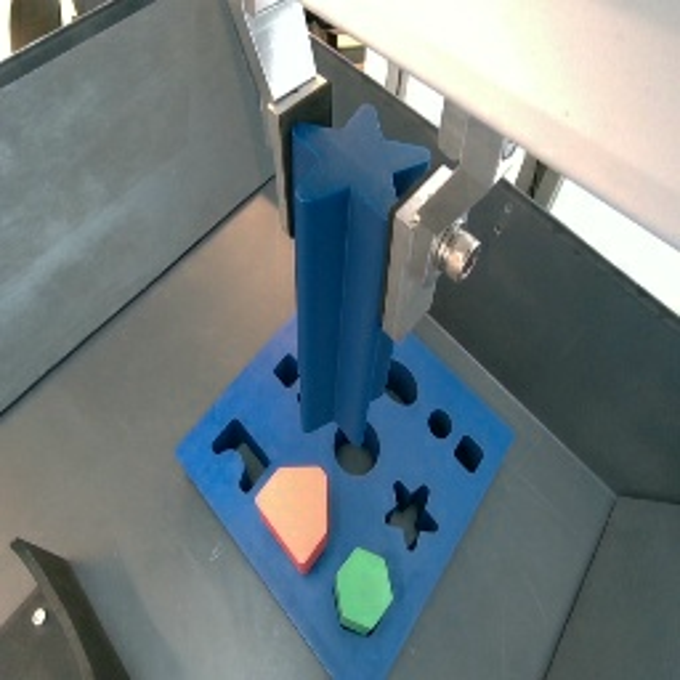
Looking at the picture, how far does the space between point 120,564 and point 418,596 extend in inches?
10.81

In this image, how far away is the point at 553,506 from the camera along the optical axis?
0.420m

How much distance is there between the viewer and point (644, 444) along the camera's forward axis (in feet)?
1.266

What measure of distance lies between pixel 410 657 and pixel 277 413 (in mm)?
203

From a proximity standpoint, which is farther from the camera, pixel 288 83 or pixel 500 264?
pixel 500 264

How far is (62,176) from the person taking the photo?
457 millimetres

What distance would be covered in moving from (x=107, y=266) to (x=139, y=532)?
23.4cm

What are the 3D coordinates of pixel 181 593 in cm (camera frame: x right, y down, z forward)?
(-13.9, 17.6, 38.0)

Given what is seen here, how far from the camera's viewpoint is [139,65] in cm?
49.5

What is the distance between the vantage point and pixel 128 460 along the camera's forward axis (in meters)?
0.426

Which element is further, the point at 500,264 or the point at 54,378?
the point at 54,378

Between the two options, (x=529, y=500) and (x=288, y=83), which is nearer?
(x=288, y=83)

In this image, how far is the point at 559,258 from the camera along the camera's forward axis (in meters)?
0.380

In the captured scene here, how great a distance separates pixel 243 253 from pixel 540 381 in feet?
1.212

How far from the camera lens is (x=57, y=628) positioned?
1.179ft

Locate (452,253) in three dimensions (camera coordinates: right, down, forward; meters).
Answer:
(0.031, -0.017, 0.107)

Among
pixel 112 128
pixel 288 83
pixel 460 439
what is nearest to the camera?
pixel 288 83

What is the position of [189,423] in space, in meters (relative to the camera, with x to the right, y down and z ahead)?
(-0.153, 0.068, 0.444)

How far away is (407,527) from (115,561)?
11.00 inches

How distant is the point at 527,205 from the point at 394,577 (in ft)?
0.912

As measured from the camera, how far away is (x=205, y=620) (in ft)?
1.219

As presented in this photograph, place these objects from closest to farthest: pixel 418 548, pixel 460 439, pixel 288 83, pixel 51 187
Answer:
1. pixel 288 83
2. pixel 418 548
3. pixel 460 439
4. pixel 51 187

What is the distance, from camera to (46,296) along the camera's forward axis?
0.453 m
